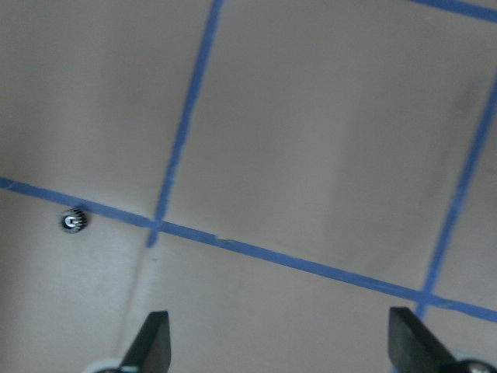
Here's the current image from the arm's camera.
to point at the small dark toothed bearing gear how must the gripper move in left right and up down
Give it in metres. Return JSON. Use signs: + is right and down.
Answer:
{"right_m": -0.171, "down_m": -0.010}
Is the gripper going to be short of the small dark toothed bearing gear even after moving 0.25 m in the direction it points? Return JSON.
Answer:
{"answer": false}
